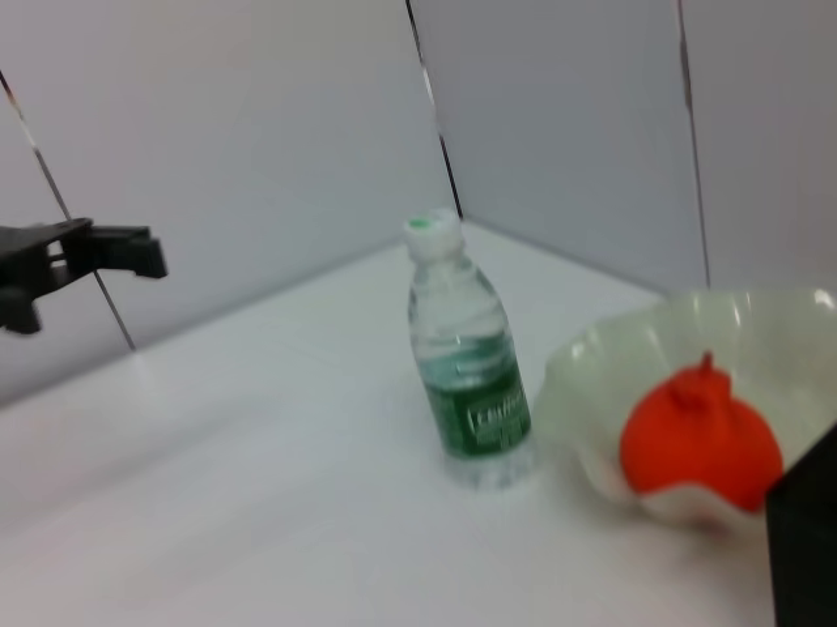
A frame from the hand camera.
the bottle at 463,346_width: 5.9cm
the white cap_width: 3.1cm
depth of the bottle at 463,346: 45.0cm
